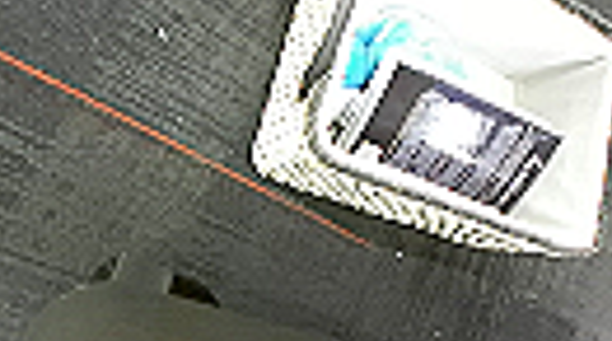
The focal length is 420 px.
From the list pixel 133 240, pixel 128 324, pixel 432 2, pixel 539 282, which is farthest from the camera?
pixel 539 282

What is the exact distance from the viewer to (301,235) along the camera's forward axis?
535 mm

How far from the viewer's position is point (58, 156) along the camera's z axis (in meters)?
0.445

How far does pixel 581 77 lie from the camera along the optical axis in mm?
563

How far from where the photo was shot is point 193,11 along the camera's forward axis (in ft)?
1.697

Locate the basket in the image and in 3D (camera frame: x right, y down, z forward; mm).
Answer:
(315, 170), at (9, 1, 414)

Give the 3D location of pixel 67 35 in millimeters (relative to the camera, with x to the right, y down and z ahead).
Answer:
(-252, -143, 462)

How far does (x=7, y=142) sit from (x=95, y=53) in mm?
128

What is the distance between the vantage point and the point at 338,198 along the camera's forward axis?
0.523 m

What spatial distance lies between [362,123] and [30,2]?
367 millimetres

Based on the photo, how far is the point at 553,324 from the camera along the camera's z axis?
681mm

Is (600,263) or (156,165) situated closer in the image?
(156,165)

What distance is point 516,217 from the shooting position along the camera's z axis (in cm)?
57.4

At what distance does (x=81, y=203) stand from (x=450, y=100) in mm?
416

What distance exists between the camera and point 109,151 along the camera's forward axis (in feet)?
1.522

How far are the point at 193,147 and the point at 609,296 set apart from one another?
774 mm

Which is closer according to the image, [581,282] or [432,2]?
[432,2]

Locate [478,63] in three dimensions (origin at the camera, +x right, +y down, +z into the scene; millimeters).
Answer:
(260, -161, 638)
